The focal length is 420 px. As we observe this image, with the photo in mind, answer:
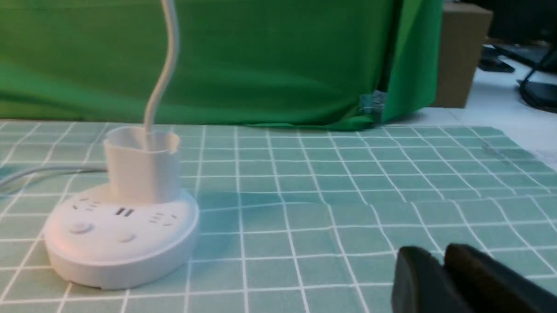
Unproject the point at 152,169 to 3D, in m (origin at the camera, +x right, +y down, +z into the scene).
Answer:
(-0.115, 0.012, 0.384)

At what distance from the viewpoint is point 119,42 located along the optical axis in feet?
1.945

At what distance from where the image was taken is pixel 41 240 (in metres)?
0.395

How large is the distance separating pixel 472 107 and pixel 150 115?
639 millimetres

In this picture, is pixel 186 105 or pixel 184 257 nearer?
pixel 184 257

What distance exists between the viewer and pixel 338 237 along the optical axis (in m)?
0.420

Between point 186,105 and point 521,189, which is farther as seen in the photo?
point 186,105

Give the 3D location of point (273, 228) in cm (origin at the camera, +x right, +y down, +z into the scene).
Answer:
(-0.5, 7.4, 42.8)

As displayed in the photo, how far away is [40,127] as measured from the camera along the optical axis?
605 mm

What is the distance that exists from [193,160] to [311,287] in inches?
10.16

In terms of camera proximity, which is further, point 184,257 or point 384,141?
point 384,141

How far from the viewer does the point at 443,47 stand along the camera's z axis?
0.743 metres

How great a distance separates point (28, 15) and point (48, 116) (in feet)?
0.460

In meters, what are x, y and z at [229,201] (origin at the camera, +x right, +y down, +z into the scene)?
(-0.054, 0.050, 0.467)

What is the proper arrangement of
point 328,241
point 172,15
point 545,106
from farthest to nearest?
point 545,106, point 328,241, point 172,15

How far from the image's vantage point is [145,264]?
34.3 cm

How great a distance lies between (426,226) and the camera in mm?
443

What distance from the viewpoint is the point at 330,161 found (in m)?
0.568

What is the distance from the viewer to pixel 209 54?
2.010 ft

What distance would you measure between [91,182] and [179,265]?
186mm

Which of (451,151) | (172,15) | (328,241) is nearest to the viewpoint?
(172,15)

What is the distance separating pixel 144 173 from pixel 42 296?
0.127m

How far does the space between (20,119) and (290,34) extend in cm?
41.3
